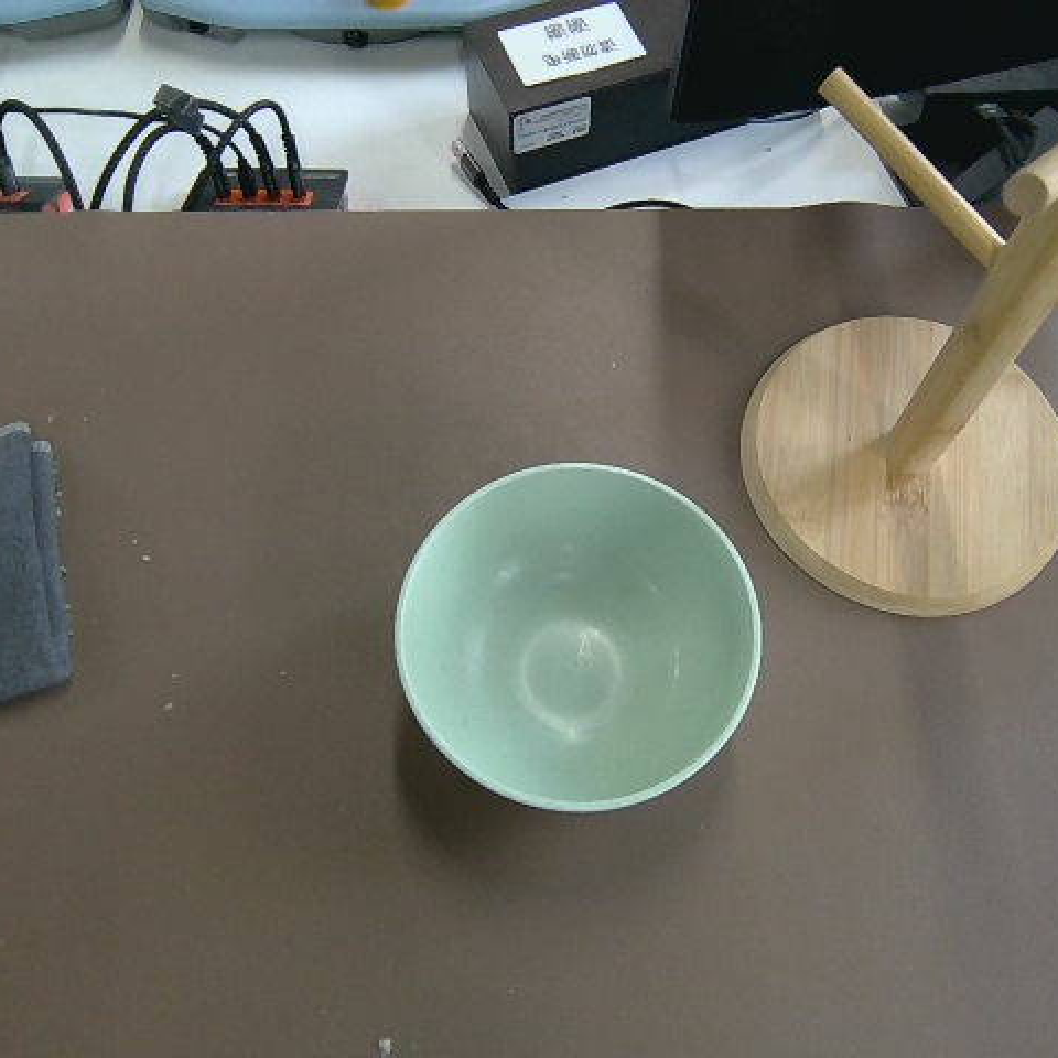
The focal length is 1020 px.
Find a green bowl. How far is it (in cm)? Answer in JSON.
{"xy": [580, 638], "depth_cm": 41.8}
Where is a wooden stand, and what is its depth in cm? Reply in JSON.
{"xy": [909, 463], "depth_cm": 44.4}
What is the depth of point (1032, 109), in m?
0.65
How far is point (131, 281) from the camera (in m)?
0.50
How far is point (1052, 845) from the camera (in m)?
0.40
